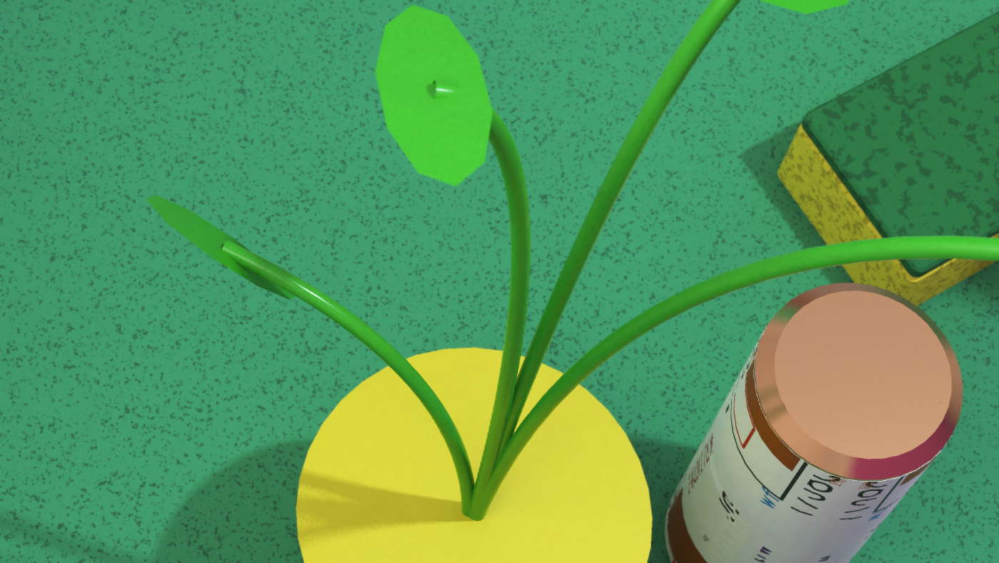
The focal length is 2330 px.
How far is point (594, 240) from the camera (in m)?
0.462
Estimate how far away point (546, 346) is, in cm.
50.4
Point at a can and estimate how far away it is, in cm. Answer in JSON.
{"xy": [818, 432], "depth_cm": 56.9}
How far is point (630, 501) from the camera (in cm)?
61.0
